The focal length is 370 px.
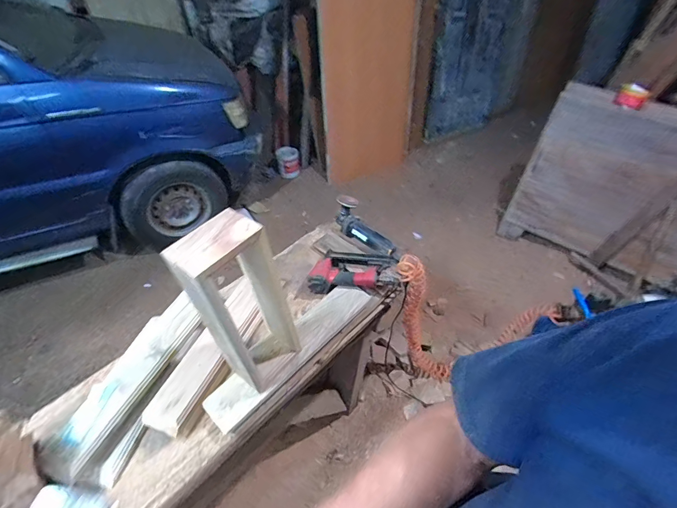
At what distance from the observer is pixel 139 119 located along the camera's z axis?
200.5cm

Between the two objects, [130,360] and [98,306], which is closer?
[130,360]

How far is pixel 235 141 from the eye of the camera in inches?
92.13

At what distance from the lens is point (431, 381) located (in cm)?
159.2

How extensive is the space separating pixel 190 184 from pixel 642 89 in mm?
2764

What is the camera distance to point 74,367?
1.913 m

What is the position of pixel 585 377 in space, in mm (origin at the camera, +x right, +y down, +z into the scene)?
(196, 98, 292)

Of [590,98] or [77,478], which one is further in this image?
[590,98]

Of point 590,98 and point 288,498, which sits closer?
point 288,498

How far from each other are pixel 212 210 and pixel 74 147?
2.621 feet

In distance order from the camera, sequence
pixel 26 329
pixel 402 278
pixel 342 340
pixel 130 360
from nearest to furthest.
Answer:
1. pixel 130 360
2. pixel 342 340
3. pixel 402 278
4. pixel 26 329

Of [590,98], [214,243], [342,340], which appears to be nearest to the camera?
[214,243]

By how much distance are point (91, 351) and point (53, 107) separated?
1.252 metres

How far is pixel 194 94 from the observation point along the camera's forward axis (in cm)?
204.9

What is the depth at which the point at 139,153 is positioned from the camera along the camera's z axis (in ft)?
6.885

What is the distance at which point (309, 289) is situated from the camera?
44.19 inches

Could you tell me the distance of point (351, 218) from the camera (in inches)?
50.57

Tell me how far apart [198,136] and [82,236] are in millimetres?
941

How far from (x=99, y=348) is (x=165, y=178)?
1.020 m

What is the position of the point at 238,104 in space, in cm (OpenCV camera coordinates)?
(-59.4, -88.3, 218.2)

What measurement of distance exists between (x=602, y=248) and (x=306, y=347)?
223.9cm

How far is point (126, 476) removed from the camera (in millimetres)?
785

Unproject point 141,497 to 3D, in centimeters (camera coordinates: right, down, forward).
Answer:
(-41.2, 50.9, 77.1)
